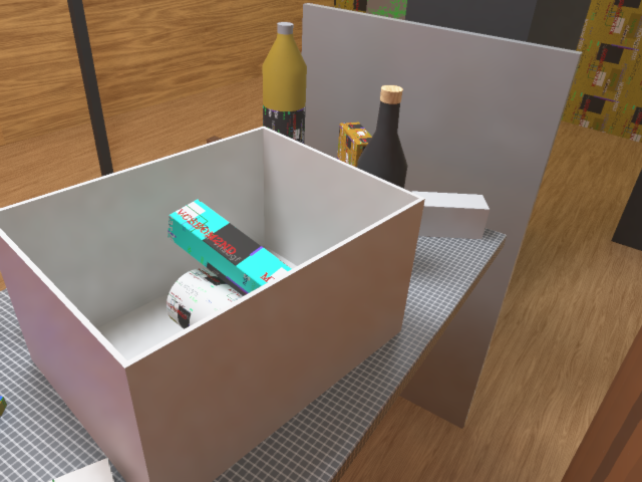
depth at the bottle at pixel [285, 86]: 103.1 cm
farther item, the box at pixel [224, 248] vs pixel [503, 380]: pixel [503, 380]
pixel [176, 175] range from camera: 72.9 cm
